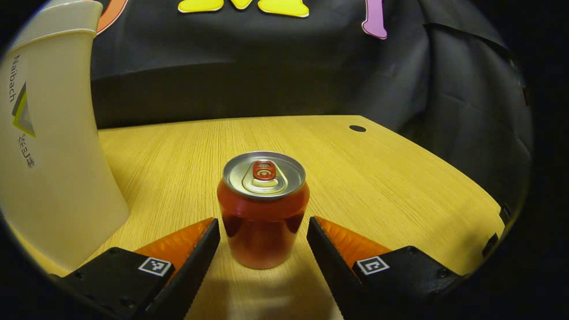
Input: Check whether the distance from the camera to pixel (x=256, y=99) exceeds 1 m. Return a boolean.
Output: false
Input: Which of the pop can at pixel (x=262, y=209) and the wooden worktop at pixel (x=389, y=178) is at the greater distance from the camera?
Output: the wooden worktop
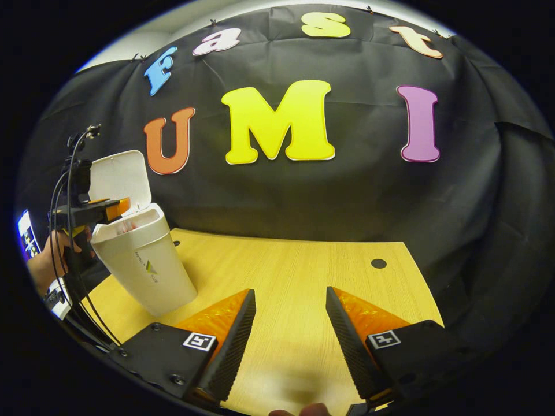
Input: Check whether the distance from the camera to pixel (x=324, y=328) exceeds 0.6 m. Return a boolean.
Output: false
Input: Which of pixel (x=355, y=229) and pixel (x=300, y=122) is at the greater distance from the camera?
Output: pixel (x=355, y=229)
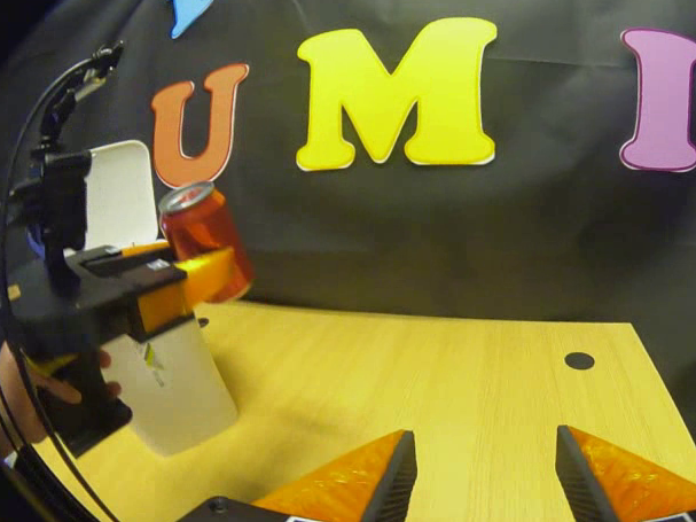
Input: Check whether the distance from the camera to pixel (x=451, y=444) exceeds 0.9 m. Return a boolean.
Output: false
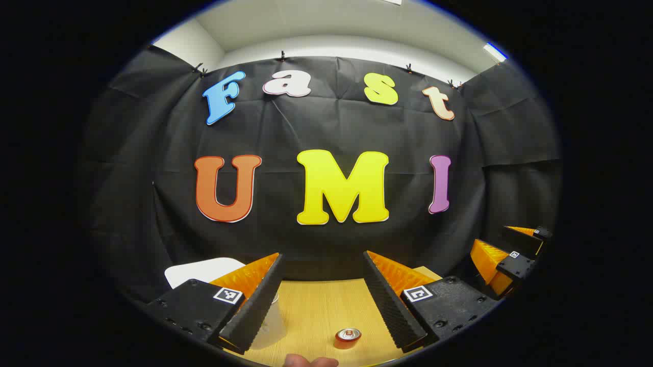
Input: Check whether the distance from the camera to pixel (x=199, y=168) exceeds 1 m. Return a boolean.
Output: false
